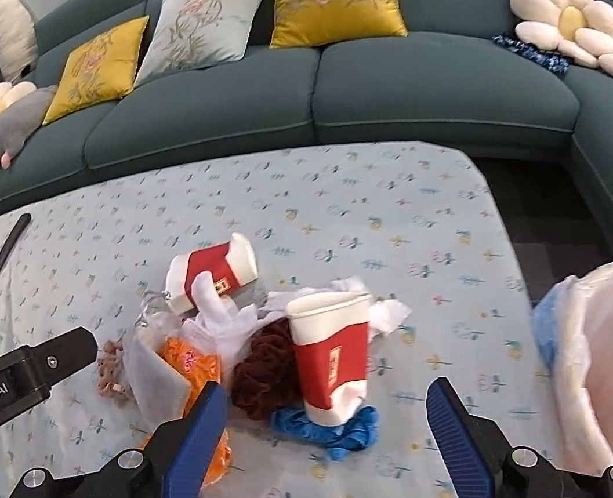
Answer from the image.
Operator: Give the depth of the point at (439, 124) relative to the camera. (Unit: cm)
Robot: 78.3 cm
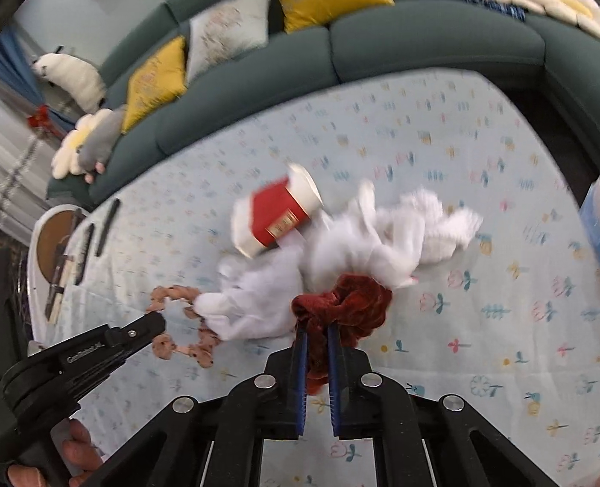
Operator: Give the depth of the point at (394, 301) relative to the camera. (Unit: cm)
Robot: 19.2 cm
